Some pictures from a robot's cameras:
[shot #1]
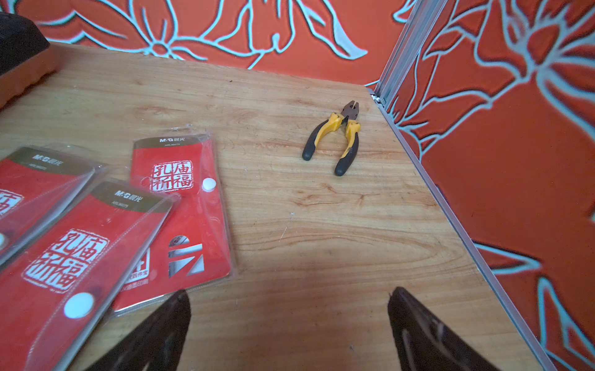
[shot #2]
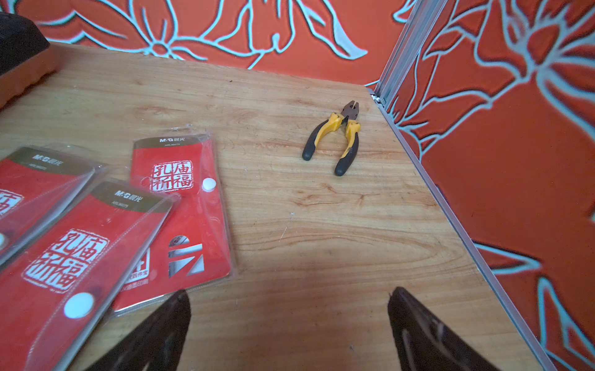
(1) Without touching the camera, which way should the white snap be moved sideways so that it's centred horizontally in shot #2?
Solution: Right
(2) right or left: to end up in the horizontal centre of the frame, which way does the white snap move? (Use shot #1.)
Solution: Right
